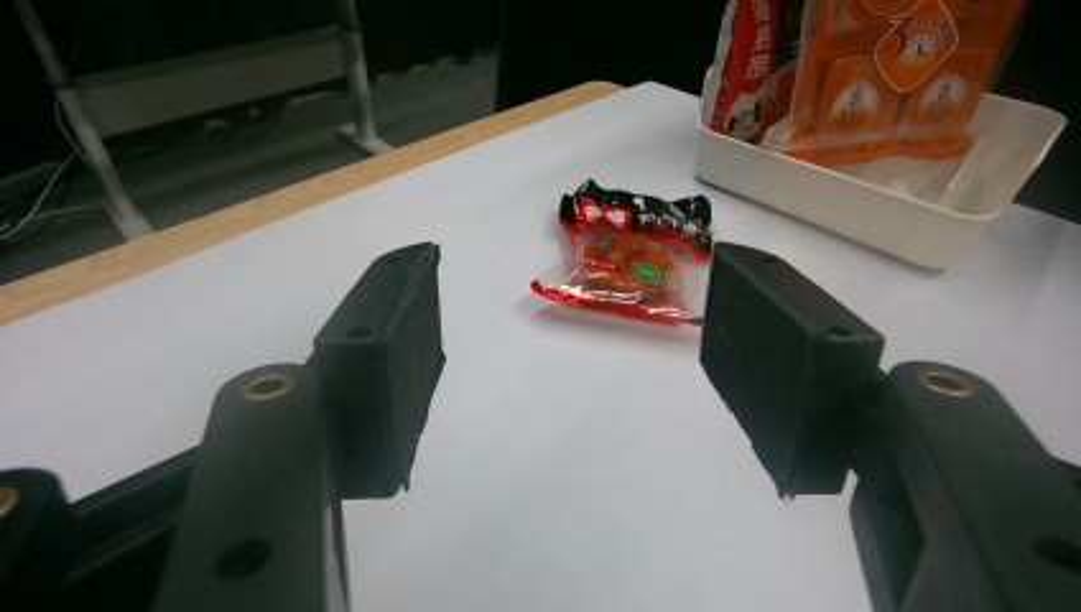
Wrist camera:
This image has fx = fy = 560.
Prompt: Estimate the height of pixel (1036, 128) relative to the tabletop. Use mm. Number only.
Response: 83

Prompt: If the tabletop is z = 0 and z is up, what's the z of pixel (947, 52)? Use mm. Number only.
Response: 127

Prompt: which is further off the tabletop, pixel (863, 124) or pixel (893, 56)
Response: pixel (893, 56)

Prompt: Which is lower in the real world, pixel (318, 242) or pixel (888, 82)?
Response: pixel (318, 242)

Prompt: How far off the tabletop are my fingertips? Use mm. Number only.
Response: 168

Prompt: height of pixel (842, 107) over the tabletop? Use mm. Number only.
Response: 87

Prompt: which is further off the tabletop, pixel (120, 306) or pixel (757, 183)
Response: pixel (757, 183)

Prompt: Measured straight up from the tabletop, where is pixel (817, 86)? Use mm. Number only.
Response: 99

